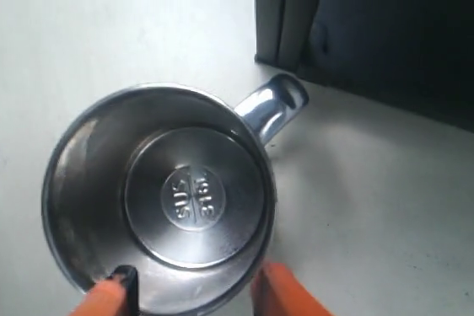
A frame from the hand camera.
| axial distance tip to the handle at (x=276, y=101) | 7.2 cm |
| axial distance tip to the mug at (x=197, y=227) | 6.2 cm |
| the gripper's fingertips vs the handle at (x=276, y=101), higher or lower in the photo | lower |
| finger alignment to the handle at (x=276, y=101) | 3.2 cm right, then 4.4 cm up |
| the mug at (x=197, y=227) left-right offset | 0.1 cm left |
